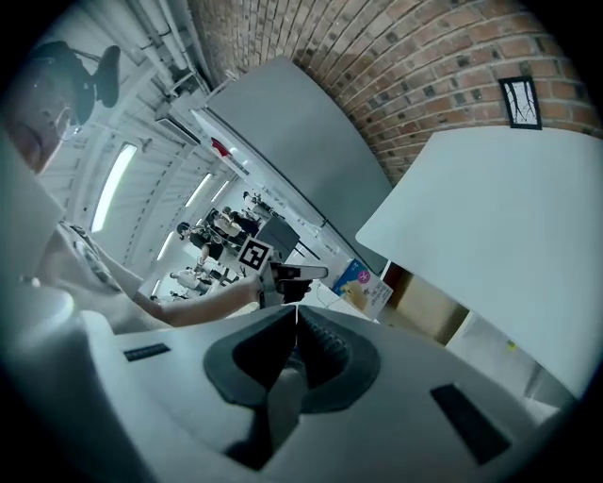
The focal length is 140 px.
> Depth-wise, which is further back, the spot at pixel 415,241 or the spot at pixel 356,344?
the spot at pixel 415,241
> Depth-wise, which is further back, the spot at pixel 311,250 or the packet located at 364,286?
the spot at pixel 311,250
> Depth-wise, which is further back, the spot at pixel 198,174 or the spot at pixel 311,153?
the spot at pixel 198,174
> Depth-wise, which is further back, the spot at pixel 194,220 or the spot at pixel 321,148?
the spot at pixel 194,220
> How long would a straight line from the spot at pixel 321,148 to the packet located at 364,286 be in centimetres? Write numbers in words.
sixty-five centimetres
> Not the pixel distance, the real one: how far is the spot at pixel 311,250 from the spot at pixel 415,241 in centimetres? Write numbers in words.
one hundred forty-four centimetres
